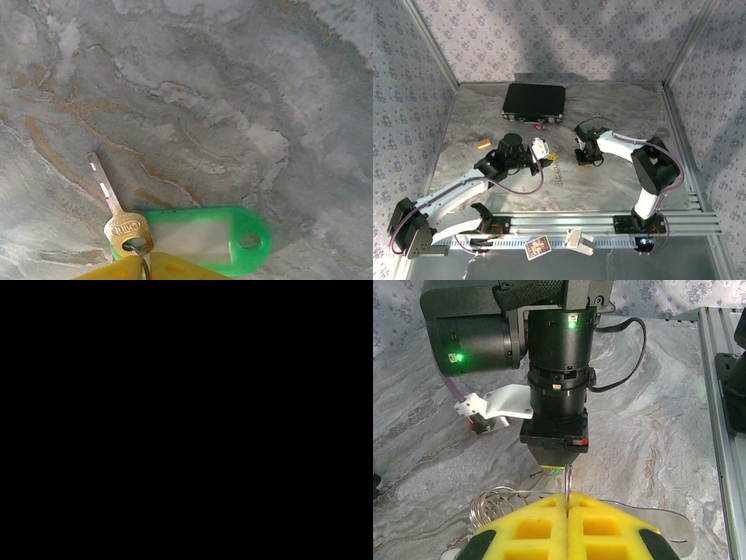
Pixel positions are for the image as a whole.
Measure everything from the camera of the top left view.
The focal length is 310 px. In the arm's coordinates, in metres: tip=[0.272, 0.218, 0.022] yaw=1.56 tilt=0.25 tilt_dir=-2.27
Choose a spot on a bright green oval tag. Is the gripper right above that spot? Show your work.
Bright green oval tag: pixel (210, 236)
Going straight down, the gripper lands at: (151, 253)
Offset right in the picture: about 0.019 m
Offset up in the picture: about 0.008 m
Picture right, in the arm's axes = (cos(yaw), sin(yaw)) = (cos(1.56), sin(1.56)) = (0.011, 1.000)
Picture up, in the arm's axes = (-sin(yaw), cos(yaw)) = (-1.000, 0.011)
Move = offset right * picture right + offset up * picture up = 0.019 * (0.011, 1.000) + 0.008 * (-1.000, 0.011) = (-0.008, 0.019) m
New position = tip + move = (0.272, 0.218) + (-0.008, 0.019) = (0.264, 0.237) m
Distance to move = sqrt((-0.008)^2 + 0.019^2) = 0.021 m
Lined up (within 0.02 m)? 0.021 >= 0.02, so no
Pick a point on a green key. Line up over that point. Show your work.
Green key: pixel (127, 229)
Going straight down, the gripper lands at: (151, 253)
Offset right in the picture: about -0.006 m
Offset up in the picture: about 0.011 m
Picture right, in the arm's axes = (cos(yaw), sin(yaw)) = (cos(1.56), sin(1.56)) = (0.011, 1.000)
Picture up, in the arm's axes = (-sin(yaw), cos(yaw)) = (-1.000, 0.011)
Move = offset right * picture right + offset up * picture up = -0.006 * (0.011, 1.000) + 0.011 * (-1.000, 0.011) = (-0.011, -0.006) m
New position = tip + move = (0.272, 0.218) + (-0.011, -0.006) = (0.261, 0.212) m
Distance to move = sqrt((-0.011)^2 + (-0.006)^2) = 0.013 m
Lined up to begin with (within 0.02 m)? 0.013 < 0.02, so yes
